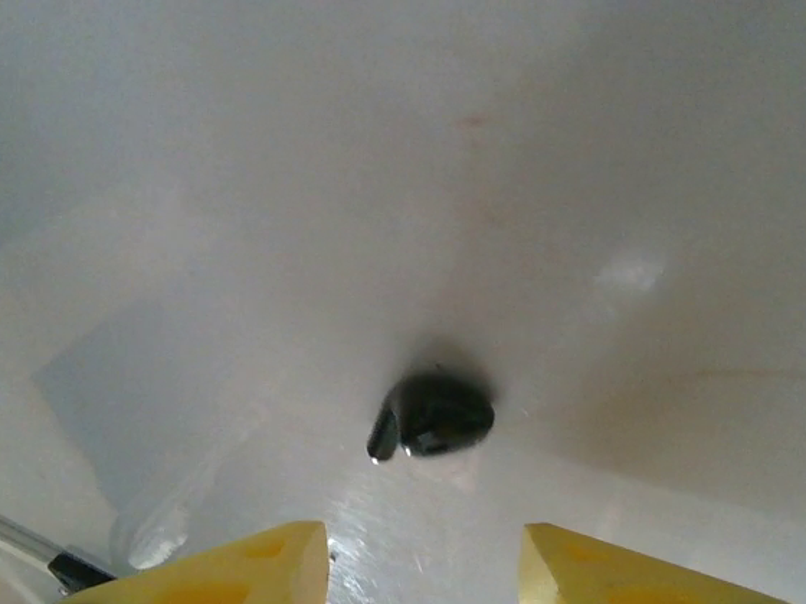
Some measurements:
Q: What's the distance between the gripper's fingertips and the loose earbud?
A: 2.1 cm
